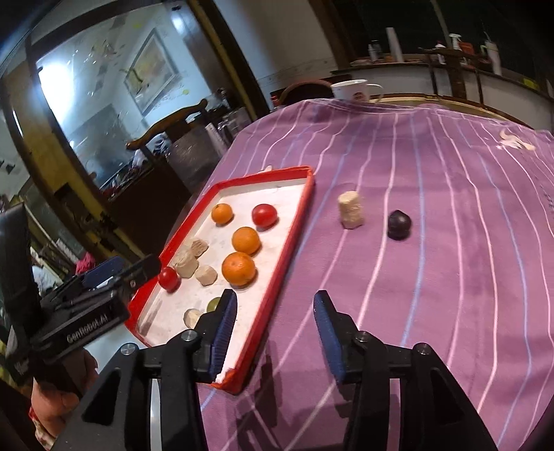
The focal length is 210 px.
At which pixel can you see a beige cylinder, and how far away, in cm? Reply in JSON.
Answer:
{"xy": [351, 210], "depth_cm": 21.2}

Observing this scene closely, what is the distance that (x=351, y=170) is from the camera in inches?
11.68

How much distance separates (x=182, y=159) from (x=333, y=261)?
726 mm

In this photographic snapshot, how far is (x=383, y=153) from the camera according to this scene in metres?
0.301

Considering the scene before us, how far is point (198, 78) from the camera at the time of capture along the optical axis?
49.04 inches

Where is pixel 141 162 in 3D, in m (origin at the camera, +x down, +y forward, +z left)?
(-0.470, 1.070, 0.818)

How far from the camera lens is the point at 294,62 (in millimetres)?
1303

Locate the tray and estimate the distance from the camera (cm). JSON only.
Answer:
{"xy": [294, 229], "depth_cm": 22.3}

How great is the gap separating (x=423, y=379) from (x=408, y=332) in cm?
9.7

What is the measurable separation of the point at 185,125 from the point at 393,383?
954mm

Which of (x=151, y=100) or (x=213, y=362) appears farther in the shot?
(x=151, y=100)

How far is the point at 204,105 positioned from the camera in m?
0.800

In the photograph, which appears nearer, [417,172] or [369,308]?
[369,308]

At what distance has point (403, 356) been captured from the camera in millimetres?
63

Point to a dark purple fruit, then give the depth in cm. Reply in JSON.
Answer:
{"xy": [399, 224], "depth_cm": 18.2}

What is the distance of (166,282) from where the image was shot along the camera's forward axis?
0.255m

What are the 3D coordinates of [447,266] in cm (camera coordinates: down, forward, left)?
(2.5, 14.4, -15.7)

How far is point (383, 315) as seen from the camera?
146 mm

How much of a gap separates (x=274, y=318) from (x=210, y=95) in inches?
68.70

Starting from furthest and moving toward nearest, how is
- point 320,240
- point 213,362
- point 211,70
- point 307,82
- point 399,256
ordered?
1. point 307,82
2. point 211,70
3. point 320,240
4. point 399,256
5. point 213,362
